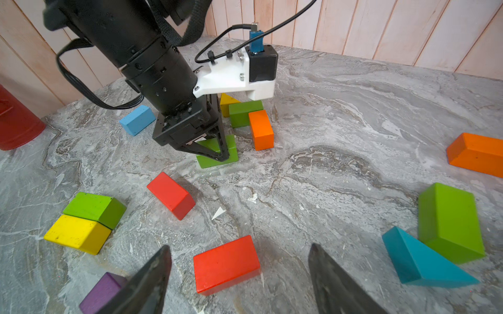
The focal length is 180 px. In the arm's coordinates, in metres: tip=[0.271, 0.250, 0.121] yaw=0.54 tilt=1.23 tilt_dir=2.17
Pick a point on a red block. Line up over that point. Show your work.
Red block: at (228, 265)
Spot straight below the gripper: (257, 291)
Gap right in the image ≈ -0.025 m
Gap up in the image ≈ 0.014 m
Image right, in the arm's axes = (cos(yaw), sin(yaw)) = (cos(0.54), sin(0.54)) = (0.858, 0.514)
Image up, in the arm's axes = (-sin(yaw), cos(yaw)) = (-0.514, 0.858)
Move = gap right × image right + gap up × image up = -0.025 × (0.858, 0.514) + 0.014 × (-0.514, 0.858) = (-0.029, -0.001) m
Goal = tip + move = (0.271, 0.250) + (-0.029, -0.001) = (0.242, 0.249) m
Length of the move = √((-0.029)² + (-0.001)²) = 0.029 m
Already lined up (within 0.02 m)? 0.029 ≥ 0.02, so no
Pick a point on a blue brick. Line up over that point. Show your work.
Blue brick: at (140, 118)
Spot straight below the gripper: (257, 291)
Gap right in the image ≈ -0.217 m
Gap up in the image ≈ 0.259 m
Image right, in the arm's axes = (cos(yaw), sin(yaw)) = (cos(0.54), sin(0.54)) = (0.858, 0.514)
Image up, in the arm's axes = (-sin(yaw), cos(yaw)) = (-0.514, 0.858)
Move = gap right × image right + gap up × image up = -0.217 × (0.858, 0.514) + 0.259 × (-0.514, 0.858) = (-0.319, 0.111) m
Goal = tip + move = (0.271, 0.250) + (-0.319, 0.111) = (-0.048, 0.361) m
Length of the move = √((-0.319)² + 0.111²) = 0.338 m
Already lined up (within 0.02 m)? 0.338 ≥ 0.02, so no
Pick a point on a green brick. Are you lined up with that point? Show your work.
Green brick: at (100, 208)
Spot straight below the gripper: (257, 291)
Gap right in the image ≈ -0.190 m
Gap up in the image ≈ 0.076 m
Image right, in the arm's axes = (cos(yaw), sin(yaw)) = (cos(0.54), sin(0.54)) = (0.858, 0.514)
Image up, in the arm's axes = (-sin(yaw), cos(yaw)) = (-0.514, 0.858)
Move = gap right × image right + gap up × image up = -0.190 × (0.858, 0.514) + 0.076 × (-0.514, 0.858) = (-0.202, -0.032) m
Goal = tip + move = (0.271, 0.250) + (-0.202, -0.032) = (0.069, 0.218) m
Length of the move = √((-0.202)² + (-0.032)²) = 0.205 m
Lined up (within 0.02 m)? 0.205 ≥ 0.02, so no
